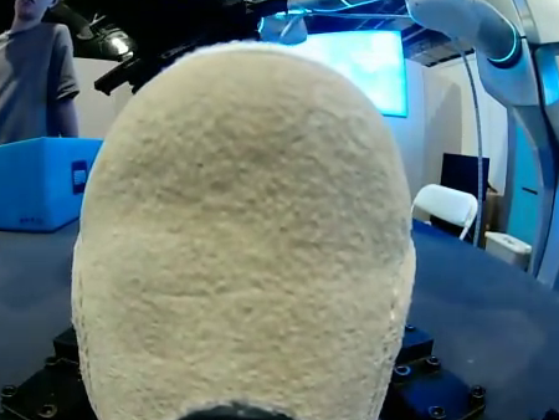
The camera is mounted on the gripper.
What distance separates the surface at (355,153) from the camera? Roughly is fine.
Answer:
4 cm
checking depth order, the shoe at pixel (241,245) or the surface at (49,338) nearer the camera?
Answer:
The shoe at pixel (241,245)
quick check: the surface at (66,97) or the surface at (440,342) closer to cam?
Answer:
The surface at (440,342)
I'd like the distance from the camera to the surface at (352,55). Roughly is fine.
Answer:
162 cm
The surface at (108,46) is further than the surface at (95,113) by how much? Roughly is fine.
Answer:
130 cm
